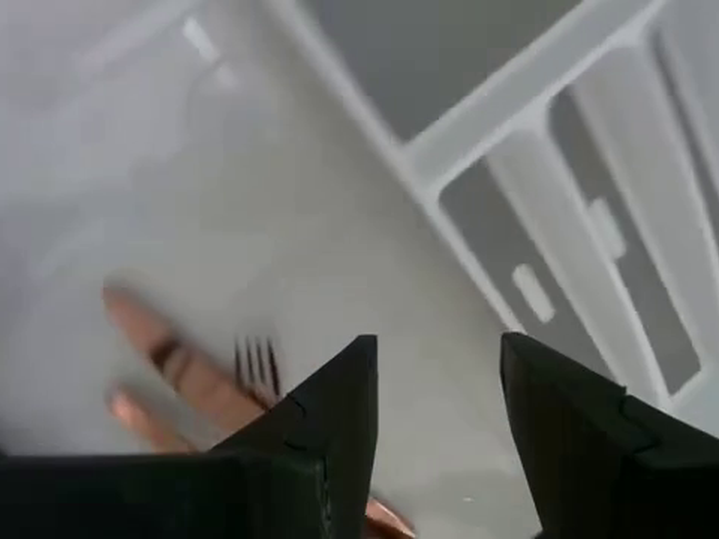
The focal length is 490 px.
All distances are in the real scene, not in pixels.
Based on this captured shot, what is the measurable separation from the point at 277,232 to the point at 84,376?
0.367 feet

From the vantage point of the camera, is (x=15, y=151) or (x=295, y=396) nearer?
(x=295, y=396)

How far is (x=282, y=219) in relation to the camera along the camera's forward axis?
23.5cm

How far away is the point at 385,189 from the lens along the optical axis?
24.2 centimetres

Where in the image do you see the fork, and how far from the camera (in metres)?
(259, 367), 0.254 metres

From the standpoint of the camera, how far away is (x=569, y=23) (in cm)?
19.8

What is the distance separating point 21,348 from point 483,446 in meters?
0.257

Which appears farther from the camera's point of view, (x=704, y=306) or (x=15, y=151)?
(x=704, y=306)

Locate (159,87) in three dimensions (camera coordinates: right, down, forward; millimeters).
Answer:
(-82, -75, 206)

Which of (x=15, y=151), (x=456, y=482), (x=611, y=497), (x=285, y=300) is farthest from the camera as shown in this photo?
(x=456, y=482)

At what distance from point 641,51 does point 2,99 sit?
296 millimetres

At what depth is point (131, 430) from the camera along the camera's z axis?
0.812 ft

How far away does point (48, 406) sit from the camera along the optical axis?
234 millimetres

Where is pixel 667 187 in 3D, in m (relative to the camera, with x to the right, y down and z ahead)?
(0.187, -0.050, 0.281)

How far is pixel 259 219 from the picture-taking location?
23.2cm

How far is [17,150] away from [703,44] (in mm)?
343

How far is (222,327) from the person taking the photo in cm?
24.4

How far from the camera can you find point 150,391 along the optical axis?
244 mm

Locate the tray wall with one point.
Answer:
[541,111]
